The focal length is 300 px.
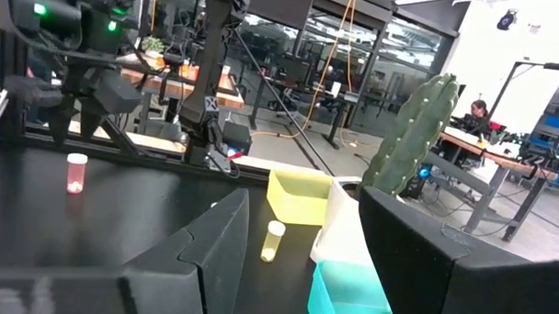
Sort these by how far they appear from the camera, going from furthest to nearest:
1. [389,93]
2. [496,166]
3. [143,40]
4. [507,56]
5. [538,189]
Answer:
[389,93] → [507,56] → [496,166] → [538,189] → [143,40]

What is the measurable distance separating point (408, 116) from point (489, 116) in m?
3.60

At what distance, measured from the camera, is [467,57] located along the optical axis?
450.6 centimetres

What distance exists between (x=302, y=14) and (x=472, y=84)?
2.64m

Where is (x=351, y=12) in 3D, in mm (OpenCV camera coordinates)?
(1038, -2083, 4249)

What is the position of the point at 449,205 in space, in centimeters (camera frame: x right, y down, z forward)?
(190.1, 54.0, 333.0)

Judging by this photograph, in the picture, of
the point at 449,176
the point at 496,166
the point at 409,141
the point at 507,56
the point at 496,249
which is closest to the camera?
the point at 496,249

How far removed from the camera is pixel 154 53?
208.6cm

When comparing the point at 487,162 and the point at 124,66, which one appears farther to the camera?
the point at 487,162

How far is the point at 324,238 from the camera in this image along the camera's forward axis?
49.8cm

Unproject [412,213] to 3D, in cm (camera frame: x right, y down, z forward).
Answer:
(3.7, 1.6, 8.2)

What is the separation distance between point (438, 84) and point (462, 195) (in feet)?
10.78

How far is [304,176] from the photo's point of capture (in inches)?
27.10

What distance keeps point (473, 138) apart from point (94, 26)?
360.9 cm

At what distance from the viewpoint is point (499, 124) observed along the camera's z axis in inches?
123.11

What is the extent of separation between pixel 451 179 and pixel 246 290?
143.98 inches

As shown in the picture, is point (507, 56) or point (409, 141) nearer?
point (409, 141)

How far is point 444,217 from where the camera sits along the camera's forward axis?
3.03 meters

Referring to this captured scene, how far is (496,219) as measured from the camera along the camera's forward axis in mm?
2848

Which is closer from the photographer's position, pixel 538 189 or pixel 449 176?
pixel 538 189

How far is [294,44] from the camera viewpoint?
167.66 inches

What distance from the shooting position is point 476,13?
4.46 meters

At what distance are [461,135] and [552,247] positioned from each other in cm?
147.6
